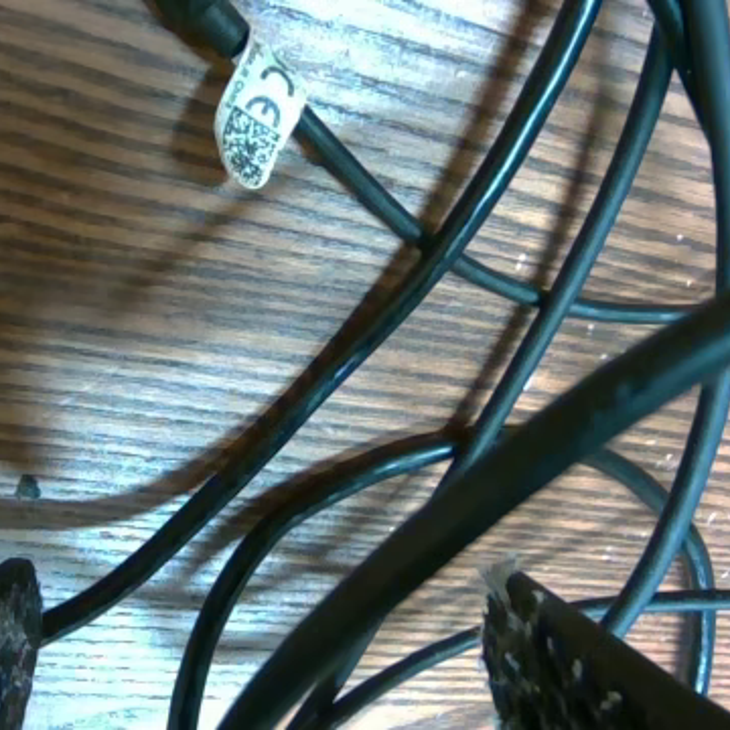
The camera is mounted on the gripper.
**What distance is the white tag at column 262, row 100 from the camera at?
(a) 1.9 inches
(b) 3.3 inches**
b

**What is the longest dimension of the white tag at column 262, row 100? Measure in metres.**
0.015 metres.

